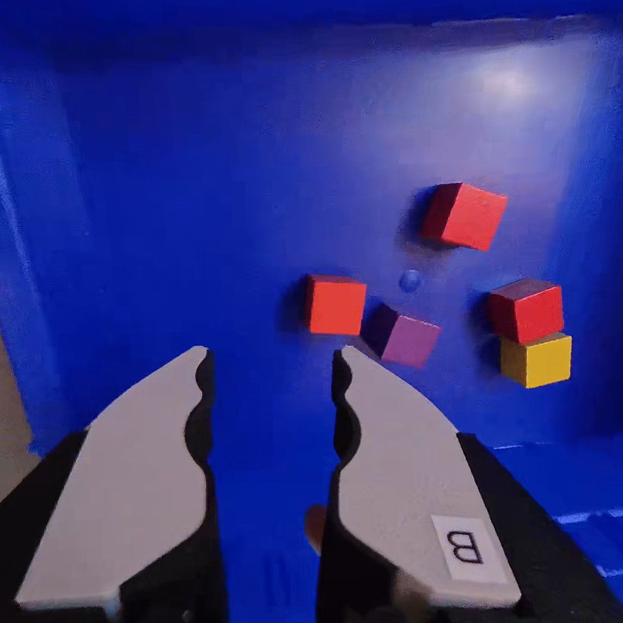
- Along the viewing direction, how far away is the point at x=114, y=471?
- 0.076 metres
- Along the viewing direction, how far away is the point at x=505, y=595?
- 0.060 metres
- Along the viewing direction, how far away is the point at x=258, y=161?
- 0.180 metres
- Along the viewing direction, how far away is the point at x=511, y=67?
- 0.190 metres
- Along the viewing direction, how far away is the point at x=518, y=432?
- 0.230 metres
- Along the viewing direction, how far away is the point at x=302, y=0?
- 0.156 metres
